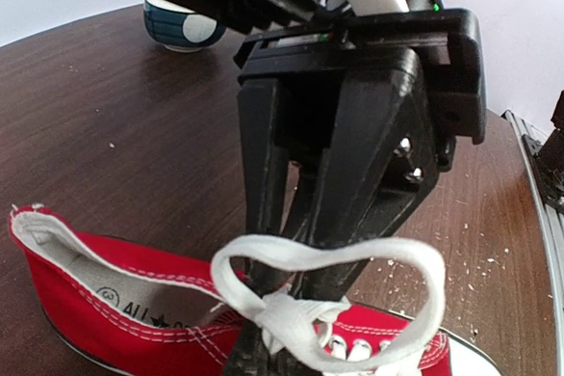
Input: If the gripper moves left in the camera's view, relative to the shoe is it heading away from it or toward it?
Output: toward it
Input: If the wrist turned the camera away from the shoe, would it be turning right or left?
Output: right
Input: In which direction, left or right, would the blue bowl located at (185, 31) travel across the frame if it were taken away from the middle?
Output: left
